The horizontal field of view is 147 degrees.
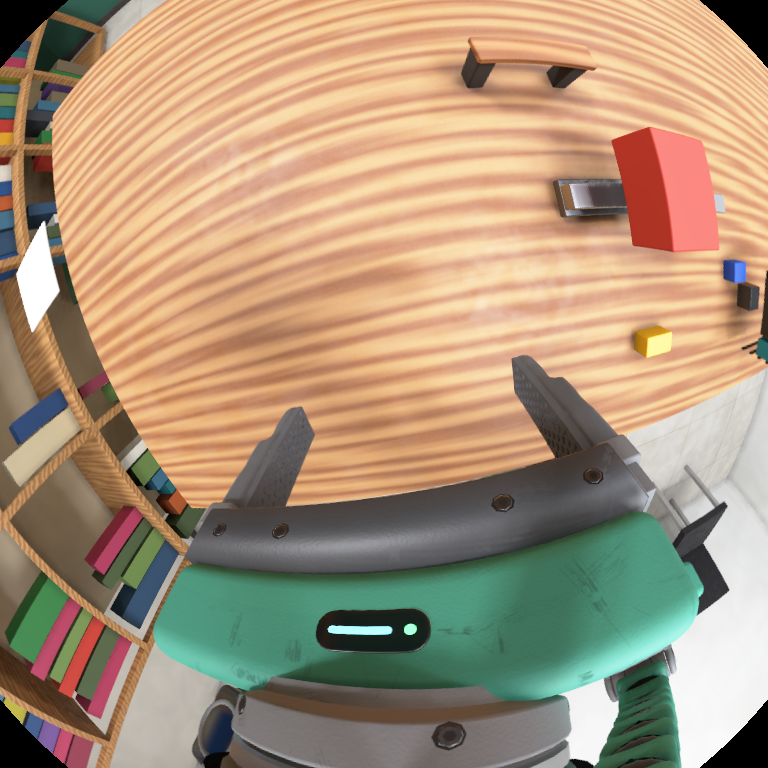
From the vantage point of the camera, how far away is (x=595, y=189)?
6.79 inches

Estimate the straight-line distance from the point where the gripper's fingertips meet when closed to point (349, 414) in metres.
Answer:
0.177

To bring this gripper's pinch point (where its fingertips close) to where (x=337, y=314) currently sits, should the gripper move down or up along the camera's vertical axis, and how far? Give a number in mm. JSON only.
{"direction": "up", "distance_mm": 73}

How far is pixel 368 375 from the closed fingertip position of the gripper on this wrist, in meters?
0.149

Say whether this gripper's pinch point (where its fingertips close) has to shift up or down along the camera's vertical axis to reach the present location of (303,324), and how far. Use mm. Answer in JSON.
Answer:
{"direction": "up", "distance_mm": 65}

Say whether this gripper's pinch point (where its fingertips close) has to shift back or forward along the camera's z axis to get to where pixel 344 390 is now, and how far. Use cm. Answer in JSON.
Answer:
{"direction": "forward", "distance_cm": 15.5}

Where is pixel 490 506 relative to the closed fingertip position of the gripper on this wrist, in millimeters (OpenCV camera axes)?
(9, 17, -98)

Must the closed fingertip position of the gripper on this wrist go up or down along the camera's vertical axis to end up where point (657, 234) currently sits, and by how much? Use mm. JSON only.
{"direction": "up", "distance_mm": 114}

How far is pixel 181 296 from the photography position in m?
0.269

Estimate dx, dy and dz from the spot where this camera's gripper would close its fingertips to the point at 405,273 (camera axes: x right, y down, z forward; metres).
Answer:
(0.007, -0.105, 0.100)

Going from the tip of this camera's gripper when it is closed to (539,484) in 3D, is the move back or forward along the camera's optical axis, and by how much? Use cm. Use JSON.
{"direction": "back", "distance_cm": 9.8}

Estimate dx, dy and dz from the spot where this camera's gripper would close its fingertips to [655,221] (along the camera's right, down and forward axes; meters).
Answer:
(0.180, -0.123, -0.026)

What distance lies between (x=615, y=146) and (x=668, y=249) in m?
0.091

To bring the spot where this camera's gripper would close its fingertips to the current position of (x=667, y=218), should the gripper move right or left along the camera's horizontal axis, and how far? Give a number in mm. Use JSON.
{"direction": "right", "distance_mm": 179}

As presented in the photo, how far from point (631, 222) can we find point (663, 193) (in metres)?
0.048

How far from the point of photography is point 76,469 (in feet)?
2.683

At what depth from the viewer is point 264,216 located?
0.232 meters

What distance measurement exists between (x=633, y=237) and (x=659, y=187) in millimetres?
55

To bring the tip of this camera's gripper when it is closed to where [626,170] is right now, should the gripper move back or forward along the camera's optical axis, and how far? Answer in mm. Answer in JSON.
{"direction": "back", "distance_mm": 22}

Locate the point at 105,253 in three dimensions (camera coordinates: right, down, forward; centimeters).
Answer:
(-36.2, -17.0, 24.2)
